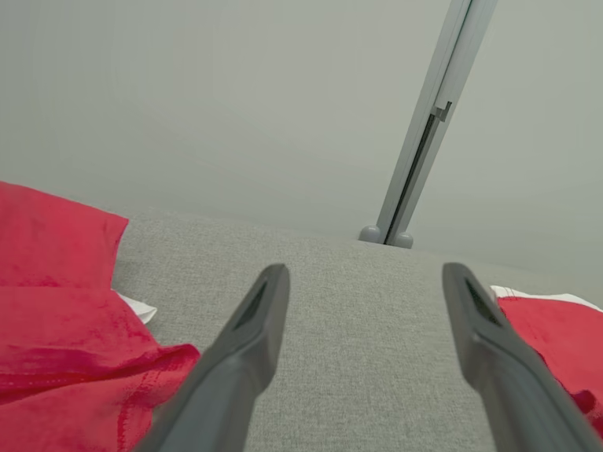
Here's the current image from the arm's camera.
Which one is more in the foreground, the crumpled garment located at [4, 325] or point [418, 398]?
The crumpled garment located at [4, 325]

Depth check: which is nearer the camera, point [358, 359] or point [141, 413]?
Point [141, 413]

Point [333, 325] vs point [54, 351]: how much deeper into the scene is the first? Roughly is fine.
Approx. 98 millimeters

Guess how far point [520, 177] is from the lens. Roughly is fine.
Approx. 700 millimeters

i need the depth for point [327, 126]
Roughly is fine.
Approx. 665 millimeters

